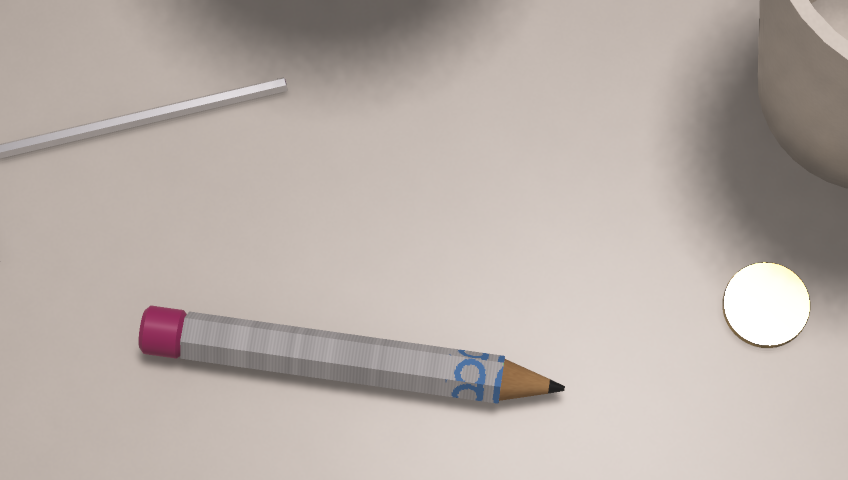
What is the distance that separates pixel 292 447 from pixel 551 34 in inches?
4.34

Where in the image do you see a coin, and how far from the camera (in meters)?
(766, 305), 0.496 meters

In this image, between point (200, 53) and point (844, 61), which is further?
point (200, 53)

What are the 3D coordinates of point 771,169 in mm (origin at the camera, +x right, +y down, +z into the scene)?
(77, -16, 507)

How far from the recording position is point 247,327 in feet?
1.599

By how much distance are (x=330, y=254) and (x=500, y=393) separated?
50 mm

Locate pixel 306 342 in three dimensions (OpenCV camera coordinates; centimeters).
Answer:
(-2.5, 2.2, 48.6)

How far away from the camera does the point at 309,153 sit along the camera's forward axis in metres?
0.509

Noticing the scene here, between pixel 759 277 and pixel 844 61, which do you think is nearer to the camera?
pixel 844 61

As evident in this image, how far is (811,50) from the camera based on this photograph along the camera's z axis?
1.411 feet

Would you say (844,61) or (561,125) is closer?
(844,61)

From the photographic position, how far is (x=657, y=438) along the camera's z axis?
0.490m

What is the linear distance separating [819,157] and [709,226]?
2.9 centimetres

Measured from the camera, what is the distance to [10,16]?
0.519m

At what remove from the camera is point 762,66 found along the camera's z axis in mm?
487

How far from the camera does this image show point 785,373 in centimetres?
49.3

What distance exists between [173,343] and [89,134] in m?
0.054

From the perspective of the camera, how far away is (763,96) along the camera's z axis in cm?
50.0
